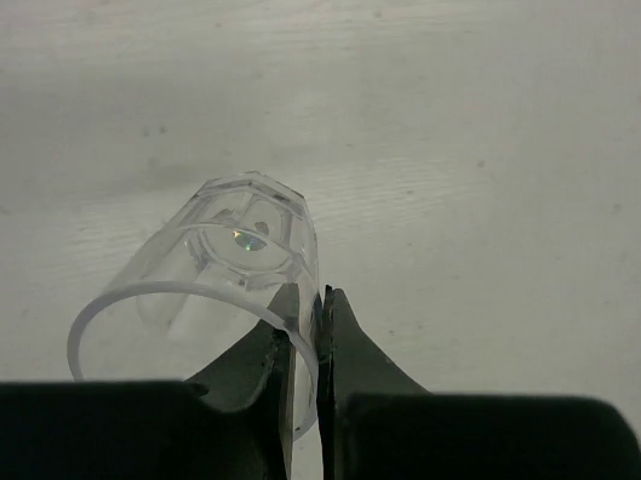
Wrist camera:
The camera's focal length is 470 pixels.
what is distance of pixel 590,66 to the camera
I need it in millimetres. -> That's 257 millimetres.
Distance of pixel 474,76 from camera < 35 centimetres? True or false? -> True.
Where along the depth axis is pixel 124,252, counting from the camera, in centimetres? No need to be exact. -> Close to 25 centimetres.
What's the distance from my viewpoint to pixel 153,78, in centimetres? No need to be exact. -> Roughly 22 centimetres.
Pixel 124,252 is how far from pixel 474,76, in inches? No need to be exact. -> That's roughly 8 inches.
